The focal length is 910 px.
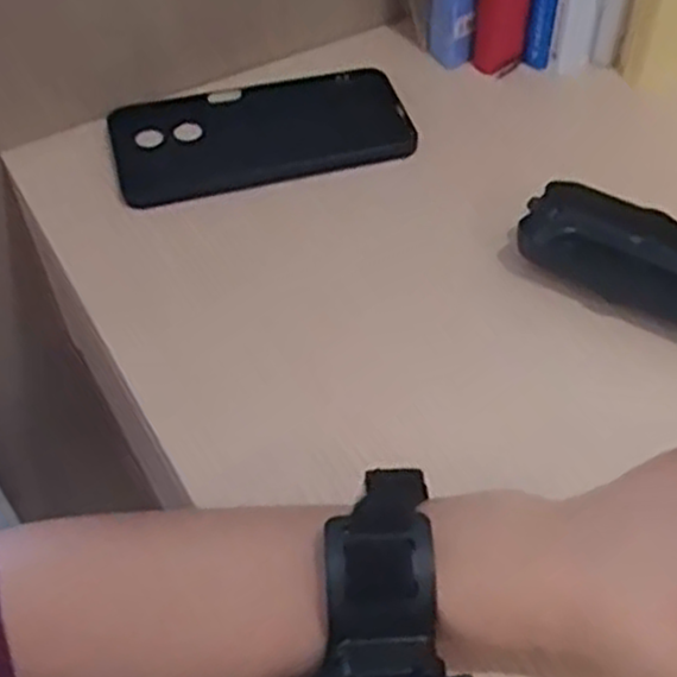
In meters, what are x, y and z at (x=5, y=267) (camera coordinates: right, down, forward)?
(-0.204, -0.043, 0.566)

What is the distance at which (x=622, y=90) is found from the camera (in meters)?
0.552

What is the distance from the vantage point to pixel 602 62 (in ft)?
1.830

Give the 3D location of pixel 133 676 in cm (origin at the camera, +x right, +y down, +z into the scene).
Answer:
(-6.8, 11.3, 30.6)

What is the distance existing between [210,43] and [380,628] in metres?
0.516

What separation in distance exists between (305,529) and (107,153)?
28.6cm

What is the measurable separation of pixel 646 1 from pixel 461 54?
11.3 cm

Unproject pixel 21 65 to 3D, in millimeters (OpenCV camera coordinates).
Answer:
(-206, -178, 603)

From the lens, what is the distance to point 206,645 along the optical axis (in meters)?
0.302

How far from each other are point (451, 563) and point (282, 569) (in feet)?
0.192

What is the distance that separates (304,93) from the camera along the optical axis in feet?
1.770

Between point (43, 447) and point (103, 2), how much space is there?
29.8 centimetres

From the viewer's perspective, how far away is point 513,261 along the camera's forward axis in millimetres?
457

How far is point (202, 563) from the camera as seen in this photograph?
313mm

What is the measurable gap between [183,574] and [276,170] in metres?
0.253

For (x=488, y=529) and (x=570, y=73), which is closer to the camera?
(x=488, y=529)

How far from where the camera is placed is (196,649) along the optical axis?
302 mm

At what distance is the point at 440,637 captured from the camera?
0.991 ft

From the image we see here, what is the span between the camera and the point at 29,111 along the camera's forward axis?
0.653 m
